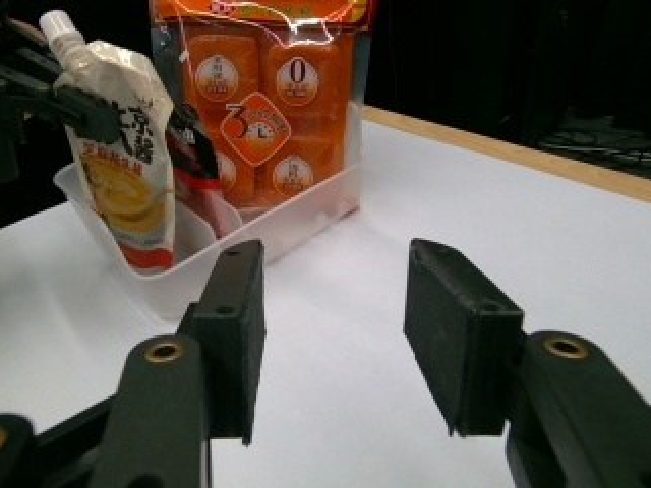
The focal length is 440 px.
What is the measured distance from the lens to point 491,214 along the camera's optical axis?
1.285 ft

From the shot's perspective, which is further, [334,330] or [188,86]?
[188,86]

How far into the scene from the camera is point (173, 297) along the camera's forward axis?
30.5cm

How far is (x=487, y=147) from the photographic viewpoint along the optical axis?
0.522 metres

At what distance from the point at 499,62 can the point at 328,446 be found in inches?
61.22

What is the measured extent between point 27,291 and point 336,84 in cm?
32.0

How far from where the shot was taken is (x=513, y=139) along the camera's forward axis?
1659 mm

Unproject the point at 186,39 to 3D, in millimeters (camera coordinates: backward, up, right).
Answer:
(-357, 169, -115)

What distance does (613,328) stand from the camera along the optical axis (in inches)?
11.19

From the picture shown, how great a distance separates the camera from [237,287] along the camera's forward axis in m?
0.082

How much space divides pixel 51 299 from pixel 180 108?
20.1 cm

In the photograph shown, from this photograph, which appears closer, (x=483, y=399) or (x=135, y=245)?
(x=483, y=399)

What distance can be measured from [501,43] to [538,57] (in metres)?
0.122

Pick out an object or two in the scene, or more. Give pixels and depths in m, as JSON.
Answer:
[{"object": "small dark red packet", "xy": [192, 161], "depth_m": 0.303}, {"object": "white spout pouch", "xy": [123, 153], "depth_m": 0.272}]

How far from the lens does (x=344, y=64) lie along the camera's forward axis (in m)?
0.363

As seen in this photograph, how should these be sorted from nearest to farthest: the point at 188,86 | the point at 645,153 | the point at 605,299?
the point at 605,299 < the point at 188,86 < the point at 645,153

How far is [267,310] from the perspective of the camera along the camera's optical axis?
0.325 meters

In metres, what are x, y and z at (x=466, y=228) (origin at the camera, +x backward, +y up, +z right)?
(-0.379, 0.013, 0.118)
